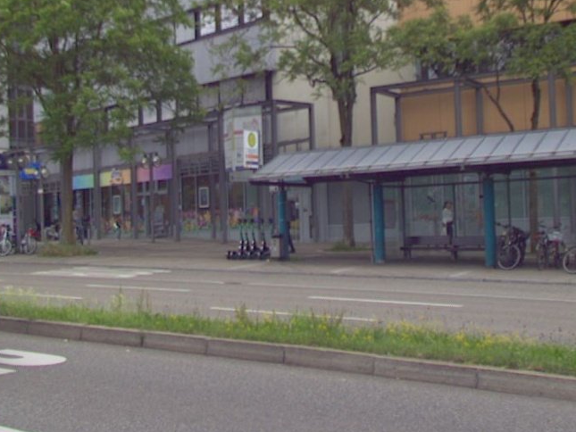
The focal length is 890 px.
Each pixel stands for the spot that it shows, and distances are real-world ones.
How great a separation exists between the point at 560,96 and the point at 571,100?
449 mm

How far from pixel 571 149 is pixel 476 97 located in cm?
1270

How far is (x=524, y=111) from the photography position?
1330 inches

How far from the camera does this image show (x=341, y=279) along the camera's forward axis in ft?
76.6

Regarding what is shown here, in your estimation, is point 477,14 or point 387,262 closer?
point 387,262

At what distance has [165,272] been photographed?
1051 inches

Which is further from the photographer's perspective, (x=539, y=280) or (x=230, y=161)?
(x=230, y=161)

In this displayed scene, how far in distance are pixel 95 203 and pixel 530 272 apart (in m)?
27.7

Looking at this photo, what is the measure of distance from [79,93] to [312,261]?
10.0 meters

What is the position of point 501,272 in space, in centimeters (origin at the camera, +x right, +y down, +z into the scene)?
(551, 141, 2358)

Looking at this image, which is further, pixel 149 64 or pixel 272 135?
pixel 272 135

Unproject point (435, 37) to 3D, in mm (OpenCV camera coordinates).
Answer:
(4158, -4941, 25618)

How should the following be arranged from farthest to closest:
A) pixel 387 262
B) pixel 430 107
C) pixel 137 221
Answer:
pixel 137 221
pixel 430 107
pixel 387 262

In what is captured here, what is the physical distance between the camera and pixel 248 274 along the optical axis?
82.9 ft

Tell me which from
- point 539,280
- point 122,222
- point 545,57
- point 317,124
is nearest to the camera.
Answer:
point 539,280

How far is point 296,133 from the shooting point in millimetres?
39966

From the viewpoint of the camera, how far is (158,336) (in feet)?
30.8

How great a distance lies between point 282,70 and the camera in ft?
118

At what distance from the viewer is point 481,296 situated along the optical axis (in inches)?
724

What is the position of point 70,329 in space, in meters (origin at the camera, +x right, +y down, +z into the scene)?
(-2.52, 1.28, 10.18)

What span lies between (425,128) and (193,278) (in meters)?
15.0

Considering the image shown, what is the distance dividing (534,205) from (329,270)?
7402mm

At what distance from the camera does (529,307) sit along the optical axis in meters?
15.6
